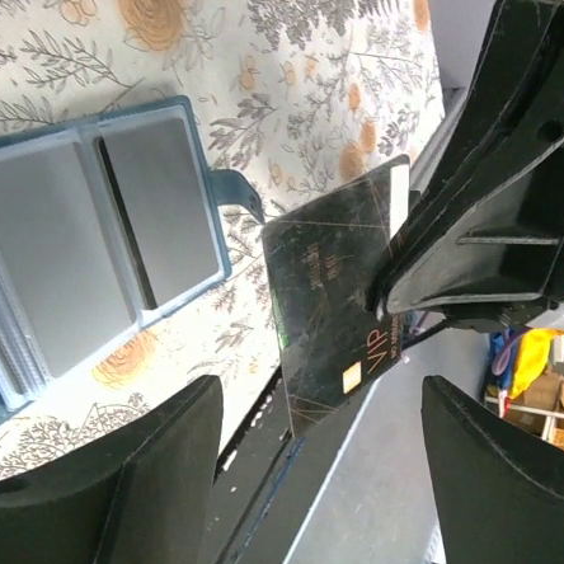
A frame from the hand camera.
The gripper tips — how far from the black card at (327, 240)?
3.8 cm.

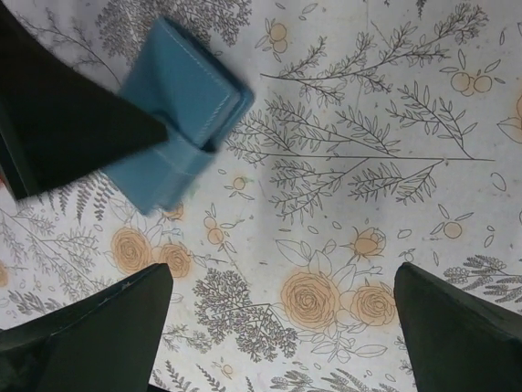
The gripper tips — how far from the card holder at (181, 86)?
14.3 cm.

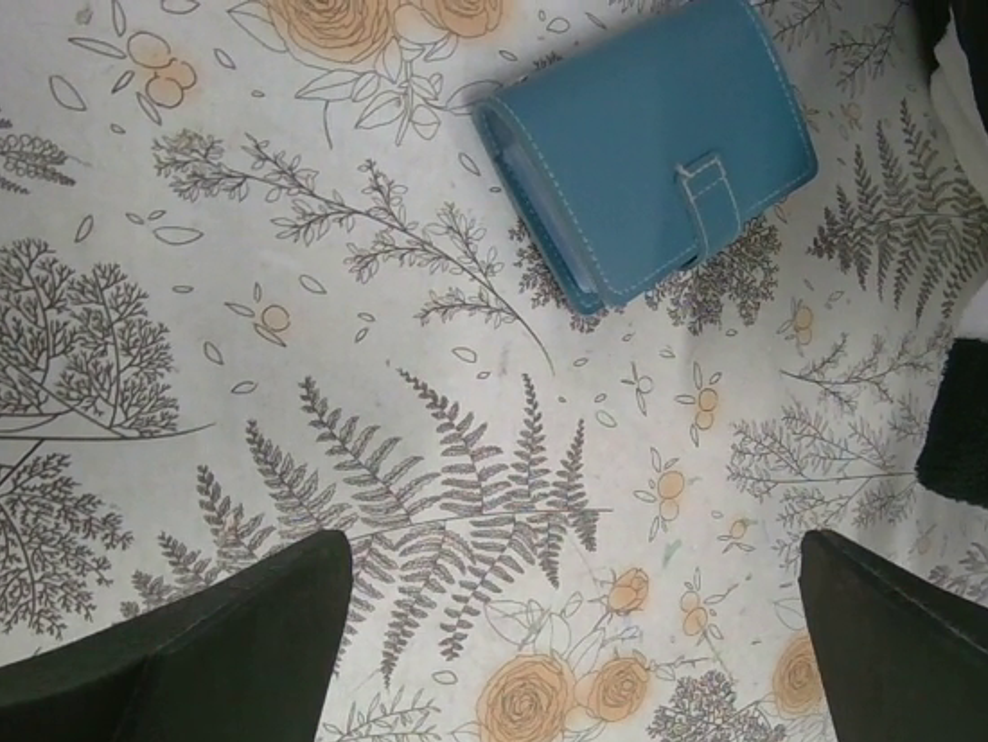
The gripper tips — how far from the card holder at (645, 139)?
14.8 cm.

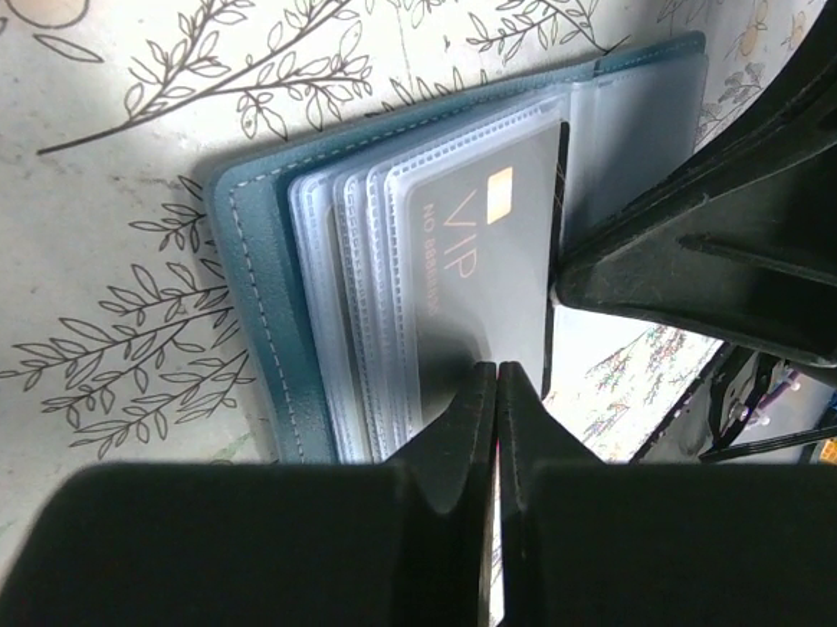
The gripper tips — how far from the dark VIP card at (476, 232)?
3.5 cm.

